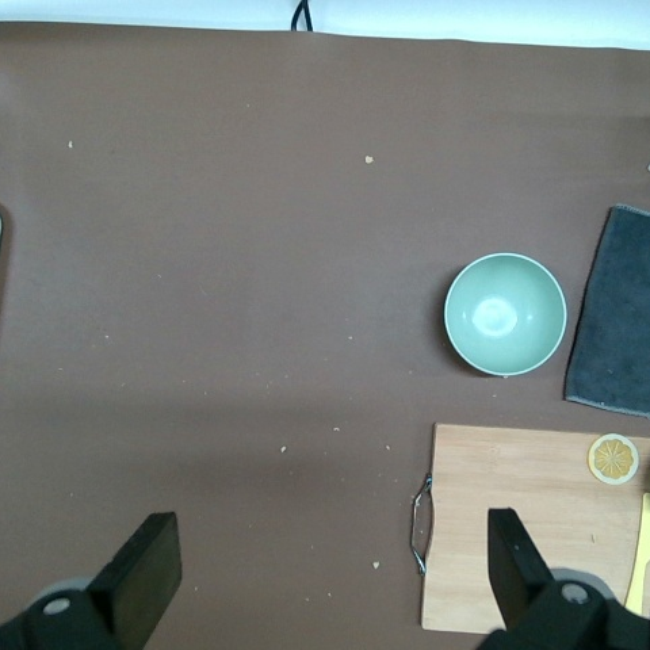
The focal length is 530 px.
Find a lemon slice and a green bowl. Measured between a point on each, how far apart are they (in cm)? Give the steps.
Lemon slice: pixel (612, 459), depth ≈ 60.3 cm
Green bowl: pixel (504, 304), depth ≈ 60.6 cm
Difference in the image plane ≈ 22.0 cm
Depth difference = 60.6 - 60.3 = 0.3 cm
Straight-line distance = sqrt(difference in the image plane^2 + depth difference^2) = sqrt(22.0^2 + 0.3^2) = 22.0 cm
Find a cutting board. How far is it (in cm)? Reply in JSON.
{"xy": [581, 520], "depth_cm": 60.2}
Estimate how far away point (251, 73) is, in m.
0.624
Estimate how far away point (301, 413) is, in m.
0.613
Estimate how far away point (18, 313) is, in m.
0.615
